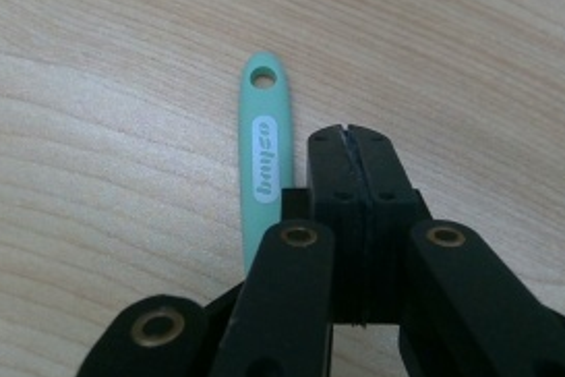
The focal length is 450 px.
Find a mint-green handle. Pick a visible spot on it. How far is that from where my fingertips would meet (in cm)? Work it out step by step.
Where the fingertips would meet: at (340, 168), depth ≈ 11.2 cm
Mint-green handle: at (265, 102), depth ≈ 12.9 cm
Forward = object depth − fingertip depth = 12.9 − 11.2 = 1.7 cm
Right of the fingertips ≈ -2.0 cm
Down from the fingertips ≈ -1.8 cm
Distance = √(forward² + right² + down²) = √(1.7² + (-2.0)² + (-1.8)²) = 3.2 cm
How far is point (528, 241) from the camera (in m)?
0.13
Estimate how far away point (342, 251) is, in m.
0.08
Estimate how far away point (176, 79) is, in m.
0.14
